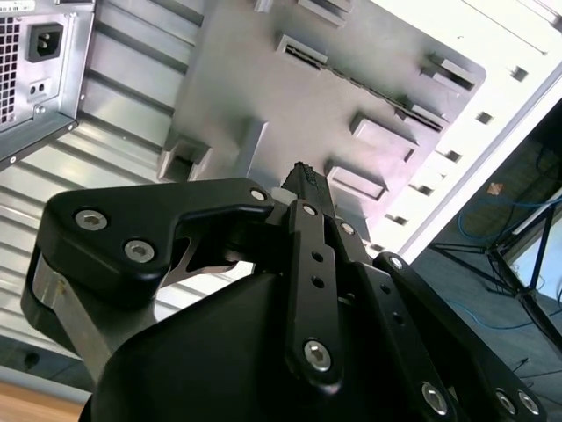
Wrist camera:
Comparing point (314, 18) with point (104, 141), the object at greater depth is point (104, 141).
Looking at point (185, 207) and point (450, 66), the one further back is point (450, 66).
Looking through the camera, the ram near (360, 86) is about 28 centimetres away.
From where the picture was taken, point (251, 122) is about 30 centimetres away.
